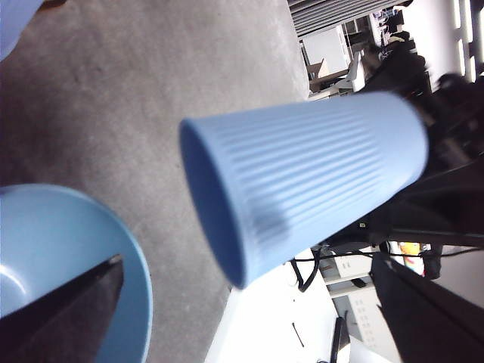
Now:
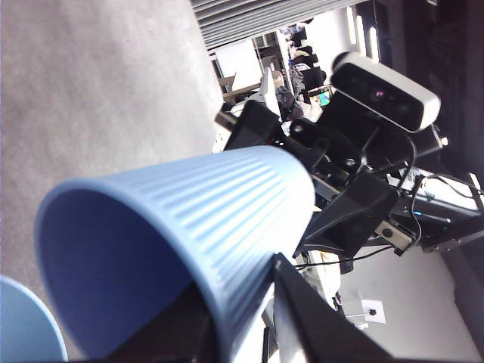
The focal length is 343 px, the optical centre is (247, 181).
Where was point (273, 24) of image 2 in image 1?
[366, 7]
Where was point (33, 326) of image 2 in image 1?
[123, 255]
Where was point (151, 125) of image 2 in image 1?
[237, 98]
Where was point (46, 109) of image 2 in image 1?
[144, 71]
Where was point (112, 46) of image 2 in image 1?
[204, 18]
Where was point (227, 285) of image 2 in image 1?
moved
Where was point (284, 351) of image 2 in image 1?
moved
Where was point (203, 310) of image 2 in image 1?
on the gripper
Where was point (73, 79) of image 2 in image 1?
[168, 46]
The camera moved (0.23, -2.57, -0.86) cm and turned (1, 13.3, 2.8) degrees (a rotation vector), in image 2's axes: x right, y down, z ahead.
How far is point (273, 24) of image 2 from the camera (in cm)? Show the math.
Match in image 1: (366, 7)
Lens distortion: small
Without the rotation = (366, 7) rotated by (-1, -13.3, -2.8) degrees = (274, 19)
Shift in y = 19 - 24 = -5 px, too small to triangulate
Depth ≈ 139.3 cm
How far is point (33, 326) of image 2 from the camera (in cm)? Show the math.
Match in image 1: (123, 255)
Lens distortion: small
Without the rotation = (123, 255) rotated by (-1, -13.3, -2.8) degrees = (27, 280)
Shift in y = 280 - 326 = -46 px
Pixels from centre = 280 - 181 = 99 px
Depth = (focal length * move down - pixels from centre * move ahead) / shift = (343 * (-2.57) - 99 * (-0.86)) / (-46) = (-881.51 - (-85.14)) / (-46) = -796.37 / (-46) = 17.3 cm
